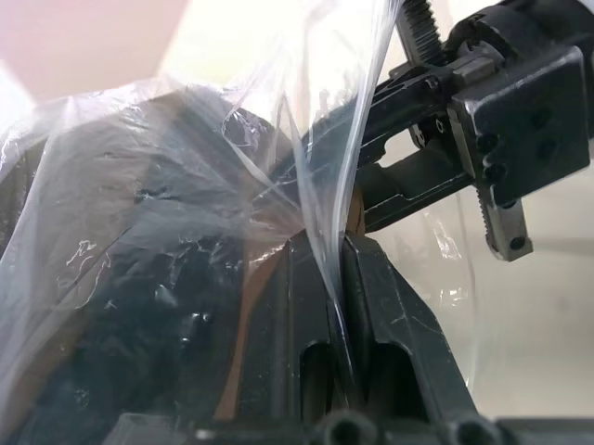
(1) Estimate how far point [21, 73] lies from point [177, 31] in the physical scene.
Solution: 14.3 cm
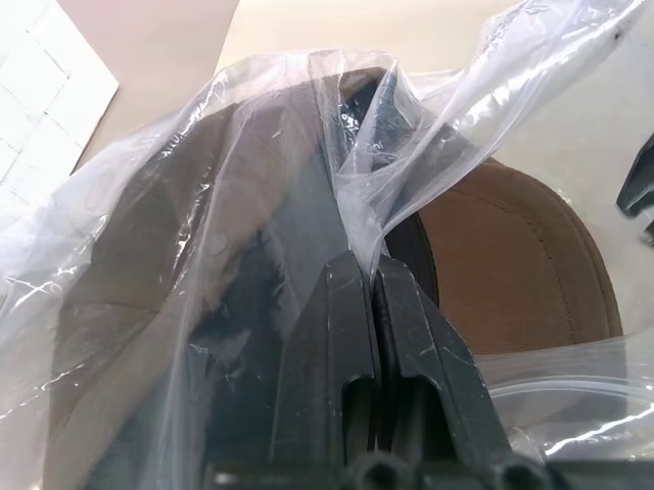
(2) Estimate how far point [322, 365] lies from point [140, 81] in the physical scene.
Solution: 29.1 cm
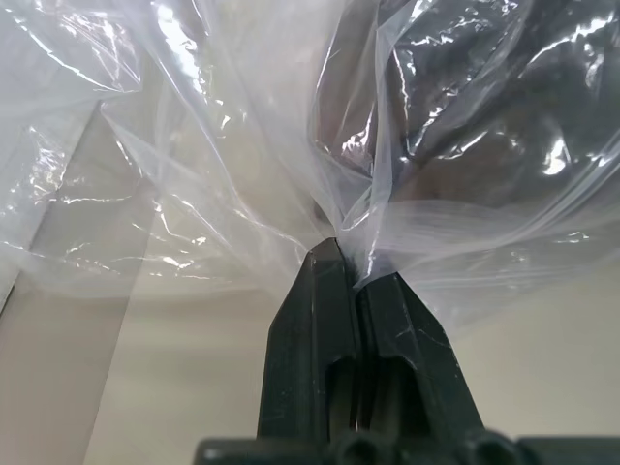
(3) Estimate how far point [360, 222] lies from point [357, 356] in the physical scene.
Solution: 3.5 cm
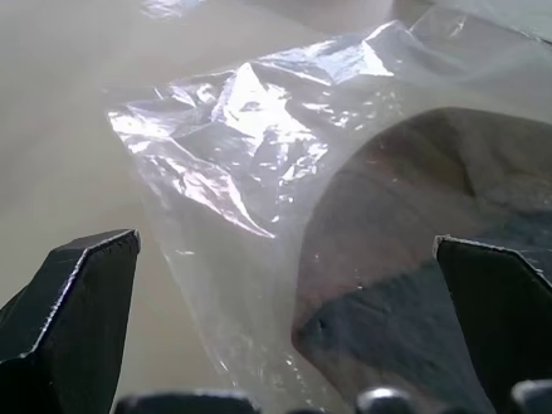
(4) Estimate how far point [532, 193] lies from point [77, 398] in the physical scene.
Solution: 21.7 cm
